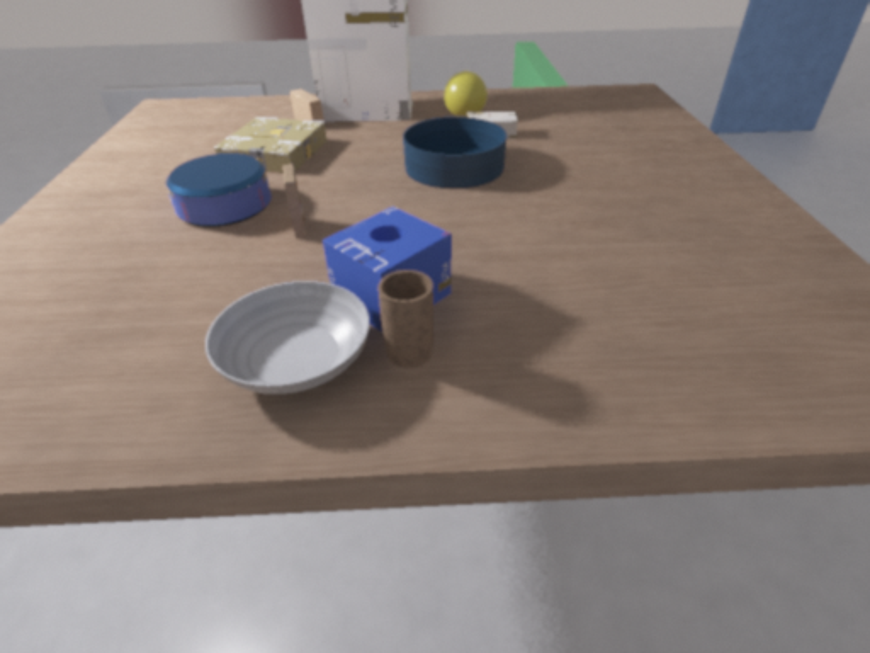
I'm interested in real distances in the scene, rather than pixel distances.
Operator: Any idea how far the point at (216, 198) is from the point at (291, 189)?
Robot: 7 cm
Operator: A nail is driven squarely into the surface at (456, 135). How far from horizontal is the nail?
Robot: 1°
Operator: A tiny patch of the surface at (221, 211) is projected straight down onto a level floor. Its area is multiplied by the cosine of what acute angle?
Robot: 90°
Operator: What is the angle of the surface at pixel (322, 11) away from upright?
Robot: 0°
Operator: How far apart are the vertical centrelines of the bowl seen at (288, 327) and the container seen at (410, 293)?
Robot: 7 cm
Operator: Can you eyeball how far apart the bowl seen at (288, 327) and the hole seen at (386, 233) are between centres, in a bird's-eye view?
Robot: 9 cm
